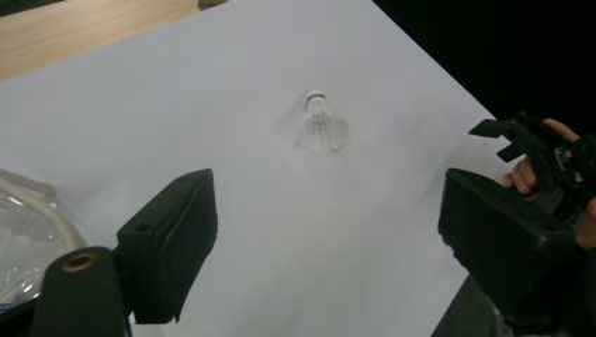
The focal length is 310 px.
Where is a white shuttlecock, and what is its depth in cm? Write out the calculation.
Position in the image: (324, 128)
Edge pixels: (317, 150), (330, 106)
Apparent size = sqrt((330 - 317)**2 + (150 - 106)**2) = 46 px
Physical size ~ 5.8 cm
Depth = focal length * physical size / apparent size = 310 * 5.8 / 46 = 39.1 cm
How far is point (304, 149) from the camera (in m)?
0.382
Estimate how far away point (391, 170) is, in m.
0.410
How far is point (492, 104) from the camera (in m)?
0.543
